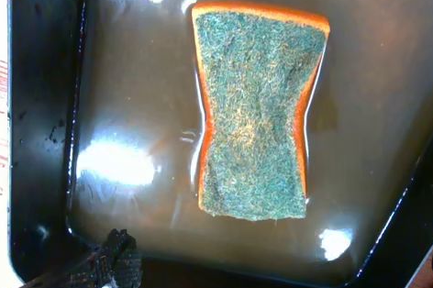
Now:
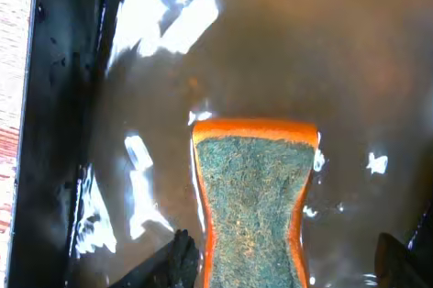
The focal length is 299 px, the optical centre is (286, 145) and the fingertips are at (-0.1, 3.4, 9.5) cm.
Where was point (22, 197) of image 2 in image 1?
[16, 135]
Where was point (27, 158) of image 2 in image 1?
[18, 92]
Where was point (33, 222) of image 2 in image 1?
[29, 155]
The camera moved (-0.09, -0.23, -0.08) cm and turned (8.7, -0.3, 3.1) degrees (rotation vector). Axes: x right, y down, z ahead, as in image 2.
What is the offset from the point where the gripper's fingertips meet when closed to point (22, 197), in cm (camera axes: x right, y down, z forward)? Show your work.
Same point in image 1: (16, 135)
Lens distortion: small
With the camera's turn undone = (16, 135) rotated by (-8.7, 0.3, -3.1) degrees = (17, 195)
Shift in x = 17 - 22 = -5 px, too small to triangulate
Depth by eye ≈ 10.7 cm
Right of the camera ≈ -9.6 cm
Down from the camera ≈ 1.9 cm
Offset = (right, down, depth) - fingertips = (-9.6, 1.9, 10.7) - (-0.1, 3.4, 9.5) = (-9.5, -1.5, 1.2) cm
Between the fingers? no
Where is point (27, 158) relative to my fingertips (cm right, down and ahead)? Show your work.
Same point in image 1: (18, 92)
Lens distortion: small
With the camera's turn undone = (18, 92) rotated by (-8.7, 0.3, -3.1) degrees = (23, 152)
Shift in y = 152 - 158 = -6 px, too small to triangulate
Depth by eye ≈ 10.5 cm
Right of the camera = (x - centre x) · depth / focal length = (27 - 286) · 10.5 / 299 = -9.1 cm
Down from the camera = (y - centre y) · depth / focal length = (158 - 145) · 10.5 / 299 = 0.5 cm
Offset = (right, down, depth) - fingertips = (-9.1, 0.5, 10.5) - (-0.1, 3.4, 9.5) = (-9.0, -2.9, 1.0) cm
Between the fingers? no
